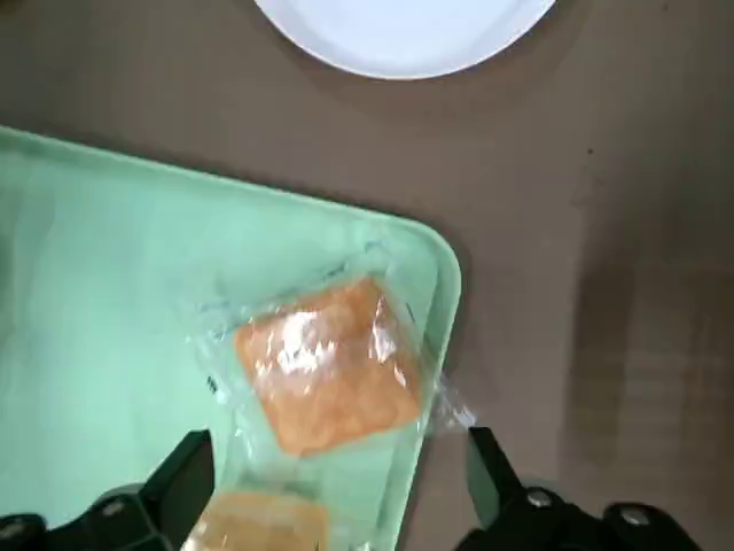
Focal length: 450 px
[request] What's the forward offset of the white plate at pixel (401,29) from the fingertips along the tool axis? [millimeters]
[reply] 100 millimeters
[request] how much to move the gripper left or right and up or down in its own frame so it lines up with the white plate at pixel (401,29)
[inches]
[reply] right 1.0 inches and up 6.9 inches
